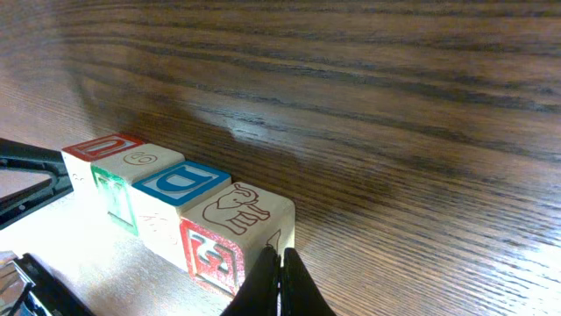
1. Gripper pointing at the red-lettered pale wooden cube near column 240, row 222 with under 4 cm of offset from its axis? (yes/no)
Yes.
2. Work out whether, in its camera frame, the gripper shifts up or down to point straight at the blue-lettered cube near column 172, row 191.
Up.
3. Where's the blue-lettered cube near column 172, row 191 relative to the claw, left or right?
Left.
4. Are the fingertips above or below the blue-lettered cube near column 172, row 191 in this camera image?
Below.
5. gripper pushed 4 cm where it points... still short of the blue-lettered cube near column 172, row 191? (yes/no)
No.
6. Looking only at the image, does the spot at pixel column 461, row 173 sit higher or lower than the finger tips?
Higher.
